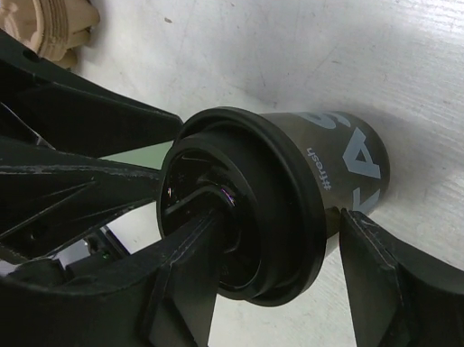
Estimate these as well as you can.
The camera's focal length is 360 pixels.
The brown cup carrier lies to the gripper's left.
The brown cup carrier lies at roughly 14.2 in from the camera.
